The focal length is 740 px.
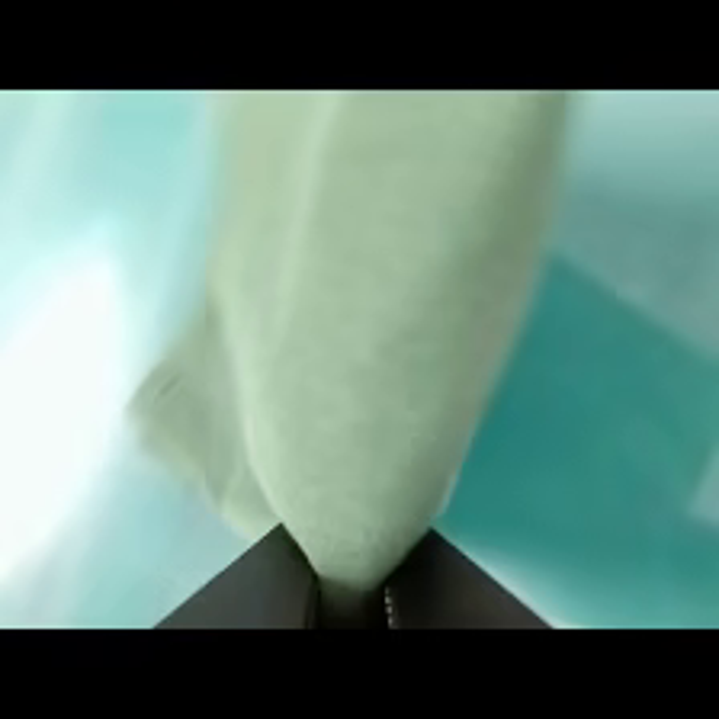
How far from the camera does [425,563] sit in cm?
12.6

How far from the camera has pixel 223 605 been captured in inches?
4.38

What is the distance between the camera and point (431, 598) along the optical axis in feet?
0.37

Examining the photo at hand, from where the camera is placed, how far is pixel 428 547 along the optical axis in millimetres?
133

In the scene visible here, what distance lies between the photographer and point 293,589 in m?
0.12

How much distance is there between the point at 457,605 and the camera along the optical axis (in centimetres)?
10.9
